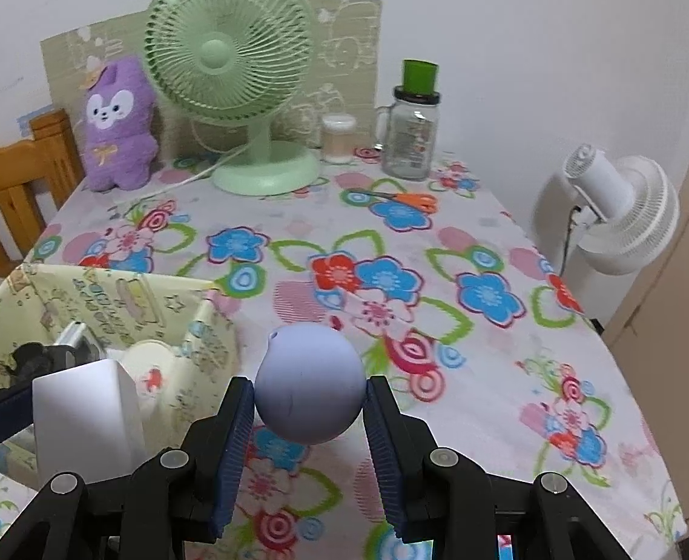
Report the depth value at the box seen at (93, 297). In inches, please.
9 inches

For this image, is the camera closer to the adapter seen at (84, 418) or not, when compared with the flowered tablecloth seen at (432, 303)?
yes

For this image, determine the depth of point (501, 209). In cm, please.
53 centimetres

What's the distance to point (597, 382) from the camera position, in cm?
30 centimetres

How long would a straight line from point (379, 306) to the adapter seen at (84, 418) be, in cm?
29 centimetres

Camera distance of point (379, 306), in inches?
14 inches

